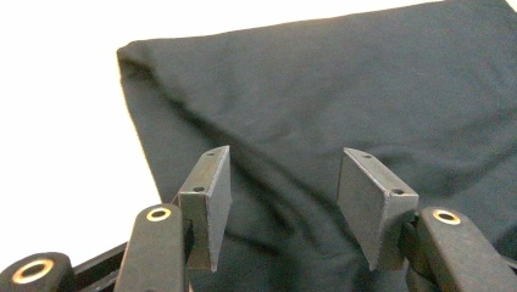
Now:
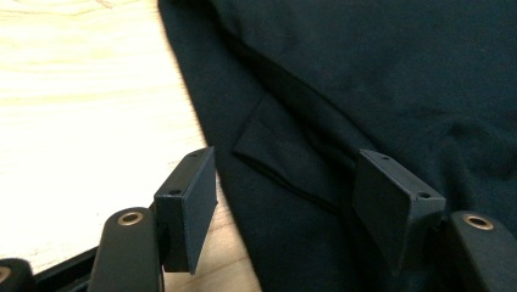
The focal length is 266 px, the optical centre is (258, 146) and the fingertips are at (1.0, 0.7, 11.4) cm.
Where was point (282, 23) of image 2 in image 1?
[223, 83]
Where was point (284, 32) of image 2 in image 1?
[225, 91]
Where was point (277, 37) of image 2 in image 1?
[217, 97]
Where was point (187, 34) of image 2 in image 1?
[142, 105]
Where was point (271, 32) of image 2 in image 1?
[212, 94]
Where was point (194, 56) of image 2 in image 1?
[149, 124]
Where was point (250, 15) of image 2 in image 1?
[192, 81]
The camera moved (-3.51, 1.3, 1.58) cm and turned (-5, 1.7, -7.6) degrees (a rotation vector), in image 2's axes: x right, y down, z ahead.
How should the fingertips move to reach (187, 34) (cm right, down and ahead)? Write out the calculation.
Same point in image 1: (142, 105)
Lens distortion: small
Without the rotation = (142, 105) rotated by (5, -1.7, 7.6) degrees = (138, 64)
Shift in x = 138 - 187 = -49 px
Pixels from centre = 138 - 258 = -120 px
Depth = (focal length · move right - pixels from centre · move ahead) / shift = (266 · (-3.51) - (-120) · 1.58) / (-49) = (-933.66 - (-189.6)) / (-49) = -744.06 / (-49) = 15.2 cm
Right of the camera = (x - centre x) · depth / focal length = (187 - 258) · 15.2 / 266 = -4.1 cm
Down from the camera = (y - centre y) · depth / focal length = (34 - 146) · 15.2 / 266 = -6.4 cm
From the fingertips = (right, down, depth) - fingertips = (-4.1, -6.4, 15.2) - (1.0, 0.7, 11.4) = (-5.1, -7.1, 3.8) cm
Between the fingers? no
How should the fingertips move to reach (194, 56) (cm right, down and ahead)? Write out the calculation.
Same point in image 1: (149, 124)
Lens distortion: small
Without the rotation = (149, 124) rotated by (5, -1.7, 7.6) degrees = (144, 85)
Shift in x = 144 - 194 = -50 px
Pixels from centre = 144 - 258 = -114 px
Depth = (focal length · move right - pixels from centre · move ahead) / shift = (266 · (-3.51) - (-114) · 1.58) / (-50) = (-933.66 - (-180.12)) / (-50) = -753.54 / (-50) = 15.1 cm
Right of the camera = (x - centre x) · depth / focal length = (194 - 258) · 15.1 / 266 = -3.6 cm
Down from the camera = (y - centre y) · depth / focal length = (56 - 146) · 15.1 / 266 = -5.1 cm
From the fingertips = (right, down, depth) - fingertips = (-3.6, -5.1, 15.1) - (1.0, 0.7, 11.4) = (-4.6, -5.8, 3.7) cm
Between the fingers? no
